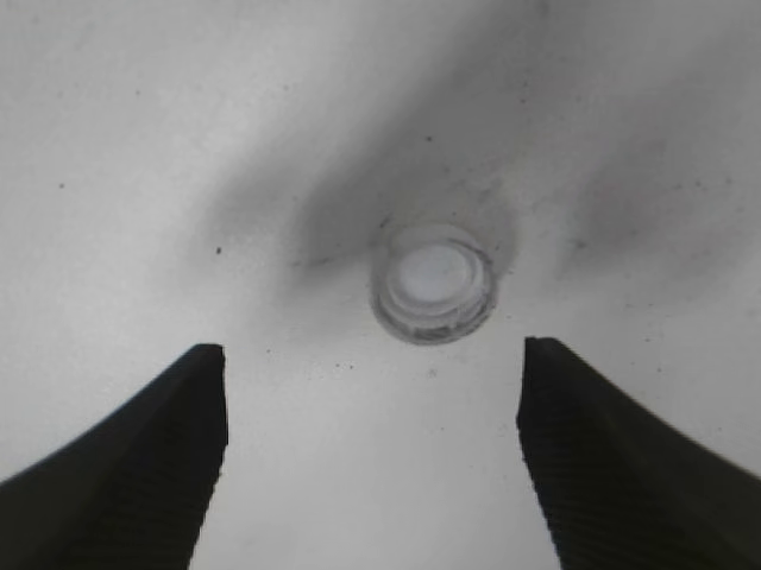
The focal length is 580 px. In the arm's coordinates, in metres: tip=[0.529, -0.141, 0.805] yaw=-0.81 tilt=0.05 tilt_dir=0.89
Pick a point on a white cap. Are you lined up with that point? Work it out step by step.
White cap: pixel (434, 284)
Where the gripper would land: (376, 320)
Offset right in the picture ~ 0.014 m
Offset up in the picture ~ 0.010 m
Picture right, in the arm's axes = (cos(yaw), sin(yaw)) = (cos(-0.81), sin(-0.81)) = (0.689, -0.724)
Picture up, in the arm's axes = (-sin(yaw), cos(yaw)) = (0.724, 0.689)
Move = offset right * picture right + offset up * picture up = 0.014 * (0.689, -0.724) + 0.010 * (0.724, 0.689) = (0.017, -0.003) m
New position = tip + move = (0.529, -0.141) + (0.017, -0.003) = (0.546, -0.144) m
Length of the move = sqrt(0.017**2 + (-0.003)**2) = 0.017 m
Lined up (within 0.02 m)? 0.017 < 0.02, so yes
